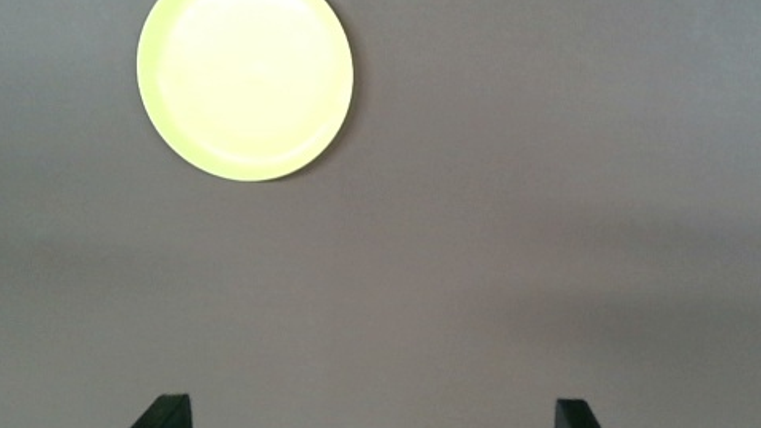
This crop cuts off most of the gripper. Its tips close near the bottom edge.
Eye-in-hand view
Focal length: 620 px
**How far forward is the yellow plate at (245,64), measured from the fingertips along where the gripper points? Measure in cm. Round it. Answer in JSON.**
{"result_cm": 39}

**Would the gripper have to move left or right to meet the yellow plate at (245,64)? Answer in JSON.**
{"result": "left"}

